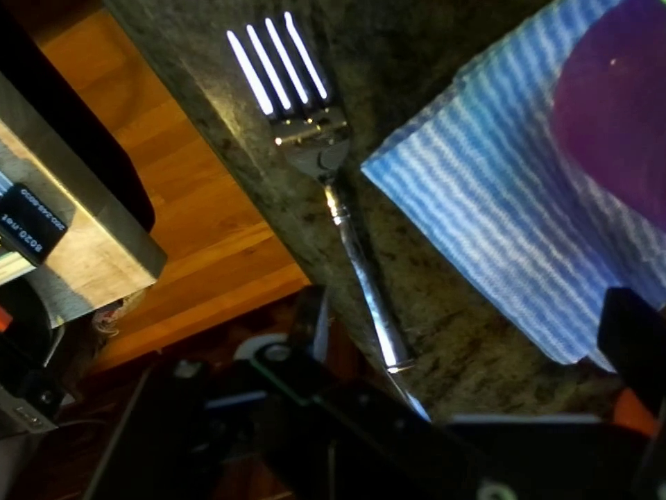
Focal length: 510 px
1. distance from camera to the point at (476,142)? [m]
Approx. 0.186 m.
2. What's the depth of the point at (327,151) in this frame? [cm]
Approx. 20.1 cm.
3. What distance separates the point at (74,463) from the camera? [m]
Approx. 1.400 m.
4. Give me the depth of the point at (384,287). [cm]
Approx. 24.7 cm.
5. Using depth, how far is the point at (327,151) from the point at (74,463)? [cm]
Approx. 150.5 cm.
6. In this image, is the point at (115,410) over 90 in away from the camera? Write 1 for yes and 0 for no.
0
